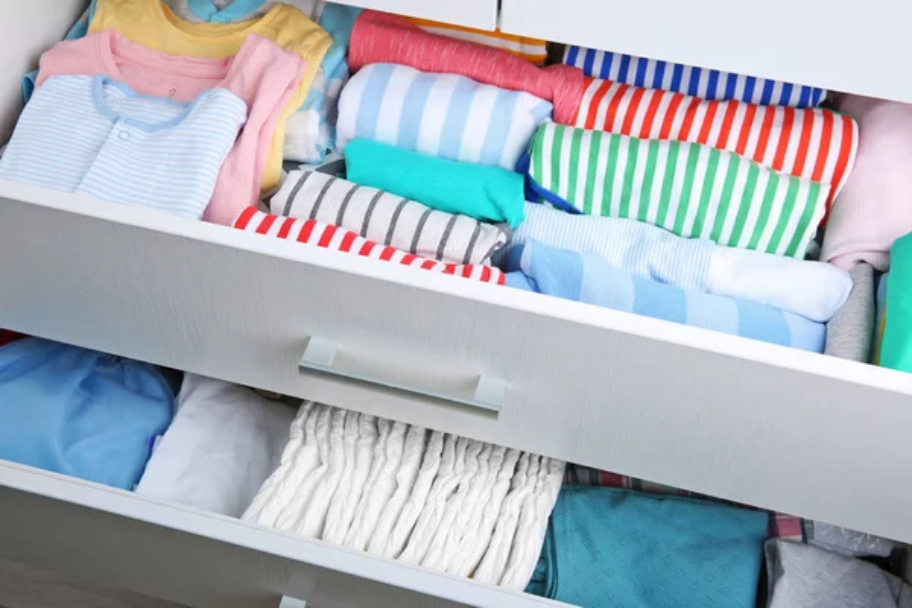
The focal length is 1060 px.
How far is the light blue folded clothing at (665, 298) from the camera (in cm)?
95.5
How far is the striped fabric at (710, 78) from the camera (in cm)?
110.4
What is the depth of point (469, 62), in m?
1.104
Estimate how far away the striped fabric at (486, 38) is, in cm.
112.8
